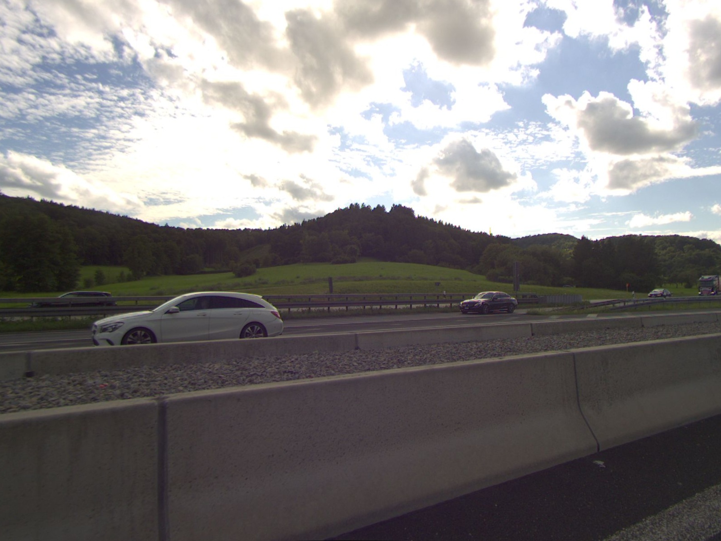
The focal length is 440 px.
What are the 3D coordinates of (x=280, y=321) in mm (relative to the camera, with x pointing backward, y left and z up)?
(-11829, 2142, -1312)

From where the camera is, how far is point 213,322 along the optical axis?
10.9 metres

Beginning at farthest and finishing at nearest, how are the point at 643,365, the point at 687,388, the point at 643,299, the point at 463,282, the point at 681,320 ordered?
the point at 463,282 > the point at 643,299 > the point at 681,320 > the point at 687,388 > the point at 643,365

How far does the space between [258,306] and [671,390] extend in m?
9.00

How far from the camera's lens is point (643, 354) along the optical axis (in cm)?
473

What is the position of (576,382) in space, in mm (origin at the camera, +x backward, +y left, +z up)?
(-4156, -2003, -1005)

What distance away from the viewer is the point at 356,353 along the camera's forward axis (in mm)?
5061

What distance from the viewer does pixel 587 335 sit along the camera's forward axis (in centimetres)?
688

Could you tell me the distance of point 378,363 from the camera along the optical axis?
449 cm

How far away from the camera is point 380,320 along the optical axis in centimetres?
1978

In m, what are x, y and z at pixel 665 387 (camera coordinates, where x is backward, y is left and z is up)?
(-4.87, -3.30, -1.21)

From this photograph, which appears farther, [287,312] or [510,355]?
[287,312]

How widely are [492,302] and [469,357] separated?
2606 cm

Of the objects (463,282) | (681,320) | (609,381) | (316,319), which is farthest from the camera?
(463,282)

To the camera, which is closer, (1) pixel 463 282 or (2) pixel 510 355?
(2) pixel 510 355

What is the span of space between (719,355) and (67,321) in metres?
20.9

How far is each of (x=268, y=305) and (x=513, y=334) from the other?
668 centimetres

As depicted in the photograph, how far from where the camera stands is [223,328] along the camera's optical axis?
36.2 ft

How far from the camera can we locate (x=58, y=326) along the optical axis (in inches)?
701

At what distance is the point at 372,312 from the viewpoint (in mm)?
26910

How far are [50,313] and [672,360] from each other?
21.6 metres

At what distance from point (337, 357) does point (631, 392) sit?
9.92 ft

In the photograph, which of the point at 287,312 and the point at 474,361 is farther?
the point at 287,312
